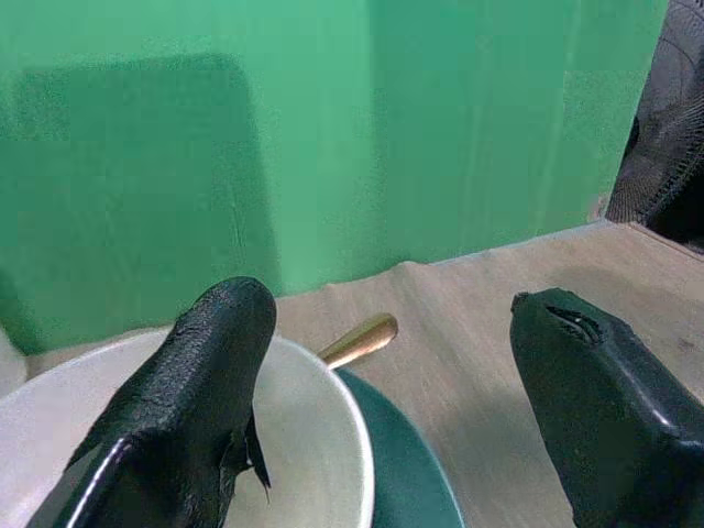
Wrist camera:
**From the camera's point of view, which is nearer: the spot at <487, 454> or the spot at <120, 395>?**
spot at <120, 395>

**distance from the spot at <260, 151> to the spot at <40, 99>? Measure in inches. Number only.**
4.7

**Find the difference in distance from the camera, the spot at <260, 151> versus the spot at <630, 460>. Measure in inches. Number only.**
9.1

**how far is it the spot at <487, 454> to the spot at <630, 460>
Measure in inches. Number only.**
7.1

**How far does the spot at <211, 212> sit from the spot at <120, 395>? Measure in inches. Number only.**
9.8

